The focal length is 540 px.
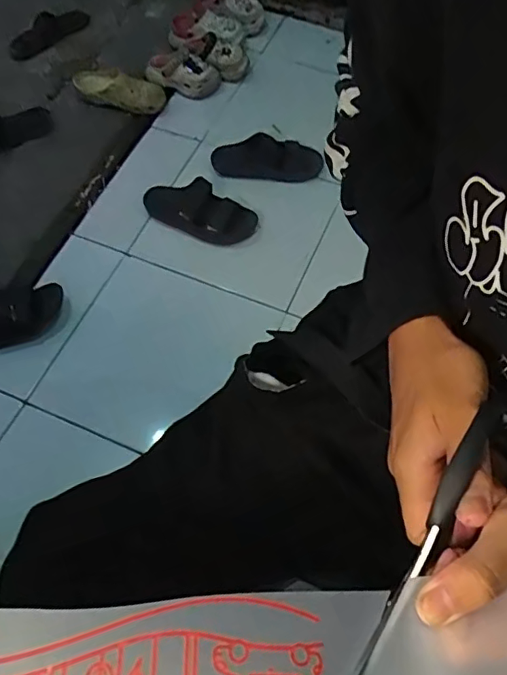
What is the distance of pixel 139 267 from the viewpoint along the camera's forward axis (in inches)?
49.45

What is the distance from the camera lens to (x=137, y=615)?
23.2 centimetres

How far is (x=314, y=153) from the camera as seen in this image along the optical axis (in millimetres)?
1348

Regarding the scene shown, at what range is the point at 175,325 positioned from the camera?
4.440 feet

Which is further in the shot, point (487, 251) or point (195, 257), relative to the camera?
point (195, 257)

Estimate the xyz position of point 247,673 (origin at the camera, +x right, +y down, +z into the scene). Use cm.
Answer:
(-0.3, 14.0, 22.0)

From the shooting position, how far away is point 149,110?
1466 millimetres

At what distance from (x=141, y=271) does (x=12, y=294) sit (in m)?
0.279

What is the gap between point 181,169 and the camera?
1.352 m

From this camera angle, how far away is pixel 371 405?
0.404m

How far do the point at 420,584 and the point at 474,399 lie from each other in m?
0.094

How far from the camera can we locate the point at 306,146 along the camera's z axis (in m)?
1.368

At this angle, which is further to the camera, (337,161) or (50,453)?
(50,453)

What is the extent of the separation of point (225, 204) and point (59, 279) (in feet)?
1.350

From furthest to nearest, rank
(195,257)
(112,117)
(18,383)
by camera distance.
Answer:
(112,117) > (195,257) > (18,383)

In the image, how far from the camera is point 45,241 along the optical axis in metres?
1.350

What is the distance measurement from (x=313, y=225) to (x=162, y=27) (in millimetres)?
704

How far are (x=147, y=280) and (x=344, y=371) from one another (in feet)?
3.059

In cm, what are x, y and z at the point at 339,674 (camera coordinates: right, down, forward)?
(3.6, 14.1, 22.0)

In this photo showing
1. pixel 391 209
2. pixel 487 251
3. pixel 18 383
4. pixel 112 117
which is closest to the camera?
pixel 487 251

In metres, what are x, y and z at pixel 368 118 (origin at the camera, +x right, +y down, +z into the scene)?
(0.076, -0.145, 0.357)

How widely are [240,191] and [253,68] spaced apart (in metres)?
0.476
